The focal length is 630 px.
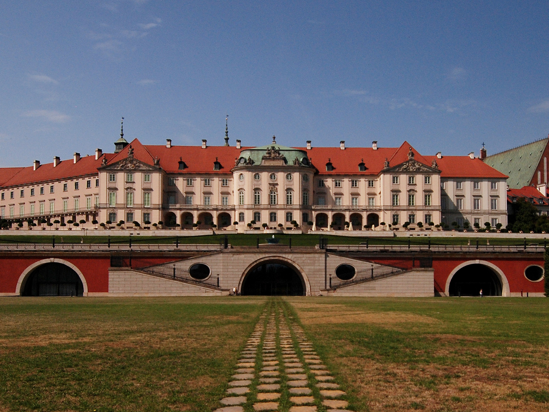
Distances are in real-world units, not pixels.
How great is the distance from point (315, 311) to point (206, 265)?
78.3ft

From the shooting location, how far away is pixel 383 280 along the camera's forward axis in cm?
4950

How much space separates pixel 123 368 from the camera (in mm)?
13210

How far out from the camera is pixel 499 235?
257 ft

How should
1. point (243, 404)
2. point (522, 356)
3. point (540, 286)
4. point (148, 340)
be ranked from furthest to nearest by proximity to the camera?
point (540, 286)
point (148, 340)
point (522, 356)
point (243, 404)

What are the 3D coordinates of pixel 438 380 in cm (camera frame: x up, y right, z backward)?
(-335, 316, -1208)

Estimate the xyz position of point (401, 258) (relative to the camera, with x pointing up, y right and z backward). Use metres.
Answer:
(-4.46, 10.75, -53.01)

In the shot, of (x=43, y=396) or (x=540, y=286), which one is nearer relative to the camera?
(x=43, y=396)

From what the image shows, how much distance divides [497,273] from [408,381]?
44.4 meters

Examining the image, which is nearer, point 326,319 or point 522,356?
point 522,356

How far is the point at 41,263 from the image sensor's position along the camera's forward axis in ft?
168

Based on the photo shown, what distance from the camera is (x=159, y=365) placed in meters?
13.6

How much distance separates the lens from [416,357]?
48.1 ft

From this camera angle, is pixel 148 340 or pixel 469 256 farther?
pixel 469 256

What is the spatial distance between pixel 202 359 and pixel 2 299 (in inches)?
1266

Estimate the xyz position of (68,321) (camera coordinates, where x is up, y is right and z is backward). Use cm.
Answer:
(-419, -748, -2309)

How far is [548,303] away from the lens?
3673 centimetres

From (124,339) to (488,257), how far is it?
4169 cm

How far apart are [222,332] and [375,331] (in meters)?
4.81

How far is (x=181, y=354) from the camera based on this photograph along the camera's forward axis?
49.8 ft

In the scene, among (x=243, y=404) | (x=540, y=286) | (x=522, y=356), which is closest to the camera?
(x=243, y=404)

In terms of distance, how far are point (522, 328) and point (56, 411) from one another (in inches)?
616

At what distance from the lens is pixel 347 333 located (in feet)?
63.1
